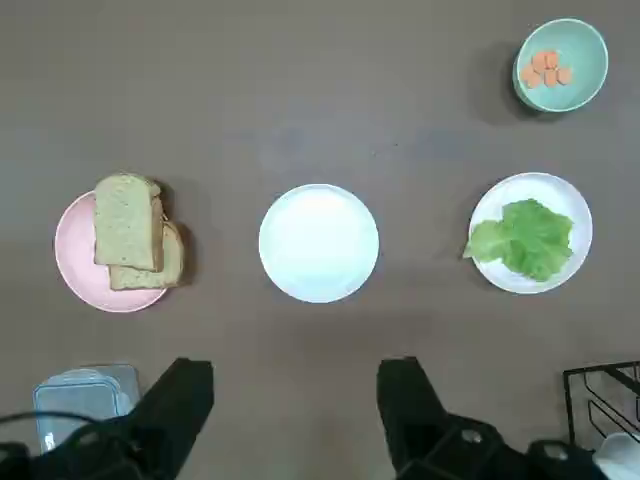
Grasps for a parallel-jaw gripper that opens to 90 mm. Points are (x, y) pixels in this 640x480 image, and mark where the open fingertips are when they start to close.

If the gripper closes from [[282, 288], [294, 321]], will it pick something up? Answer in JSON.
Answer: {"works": false, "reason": "finger_hits_object"}

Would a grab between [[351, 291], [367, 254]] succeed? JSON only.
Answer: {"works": false, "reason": "too_narrow"}

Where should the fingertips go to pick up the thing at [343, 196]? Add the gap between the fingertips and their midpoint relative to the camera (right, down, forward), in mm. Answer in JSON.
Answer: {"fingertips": [[329, 272], [340, 309]], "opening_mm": 62, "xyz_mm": [19, 75, 620]}

